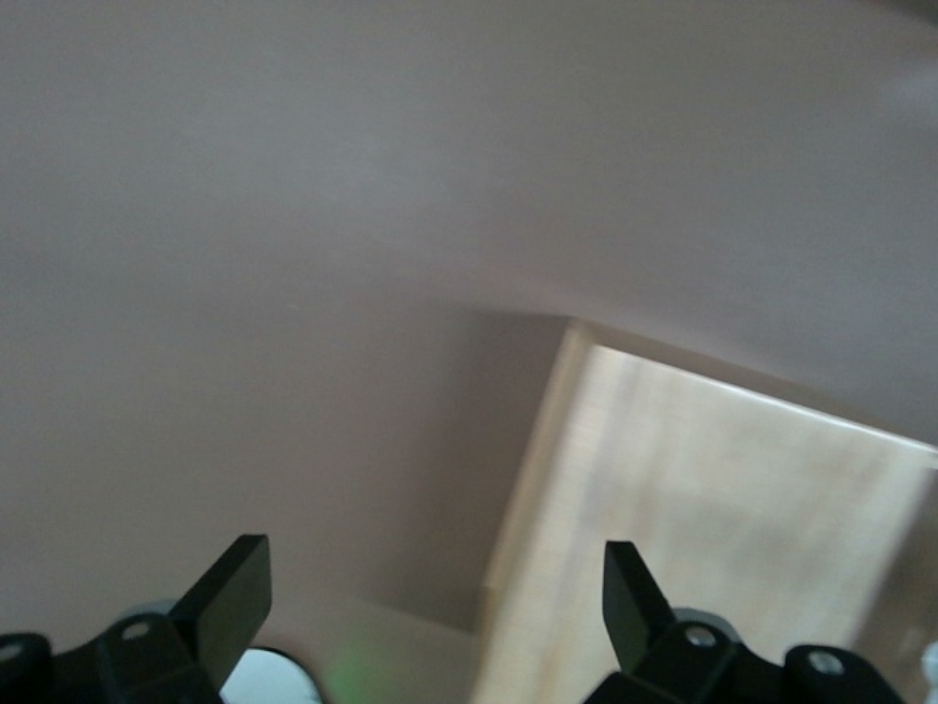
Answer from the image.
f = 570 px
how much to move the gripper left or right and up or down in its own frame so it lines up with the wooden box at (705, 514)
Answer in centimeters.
right by 18.7 centimetres, then down by 8.0 centimetres
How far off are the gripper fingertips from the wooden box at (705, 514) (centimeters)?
33.2 centimetres
